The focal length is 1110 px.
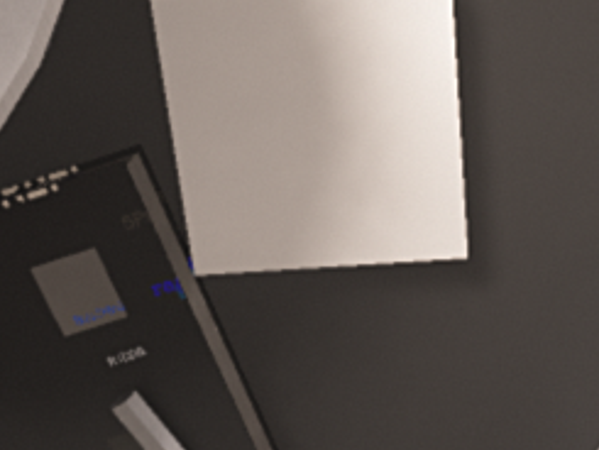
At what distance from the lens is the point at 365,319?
13.24 inches

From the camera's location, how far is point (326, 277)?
0.333 meters

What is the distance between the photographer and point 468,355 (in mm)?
336

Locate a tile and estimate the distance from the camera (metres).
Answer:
(314,121), 0.308 metres

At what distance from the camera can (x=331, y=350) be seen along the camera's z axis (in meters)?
0.341

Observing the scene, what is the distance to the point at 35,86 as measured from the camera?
1.064 ft

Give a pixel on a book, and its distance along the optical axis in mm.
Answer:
(11, 421), 338 mm
